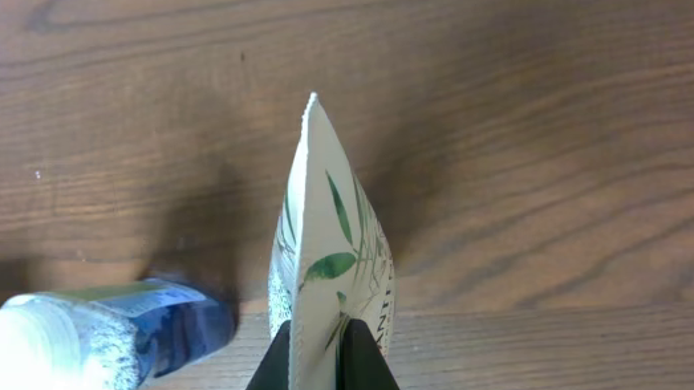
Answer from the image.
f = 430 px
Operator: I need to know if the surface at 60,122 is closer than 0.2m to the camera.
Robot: No.
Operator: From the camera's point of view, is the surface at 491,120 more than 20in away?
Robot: No.
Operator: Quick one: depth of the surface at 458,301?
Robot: 248mm.
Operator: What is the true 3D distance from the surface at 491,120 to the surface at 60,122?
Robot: 312mm.
